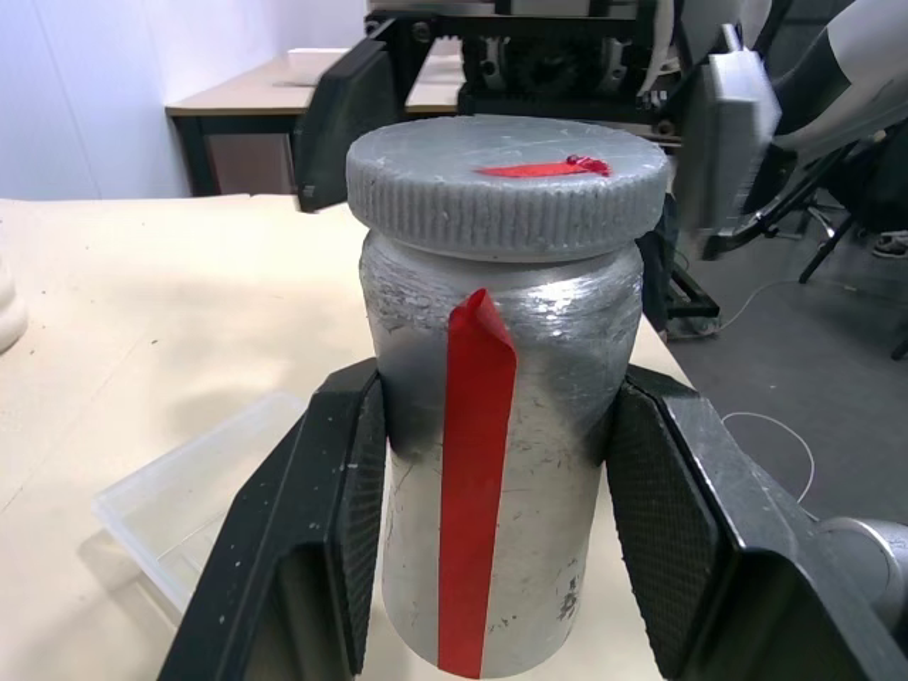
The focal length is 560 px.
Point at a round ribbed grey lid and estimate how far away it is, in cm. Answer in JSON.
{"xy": [508, 180], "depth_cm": 6.7}
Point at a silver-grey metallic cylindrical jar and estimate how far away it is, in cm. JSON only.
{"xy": [497, 467], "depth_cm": 8.2}
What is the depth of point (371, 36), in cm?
13.6
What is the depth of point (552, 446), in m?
0.08
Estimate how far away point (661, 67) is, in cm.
14.7
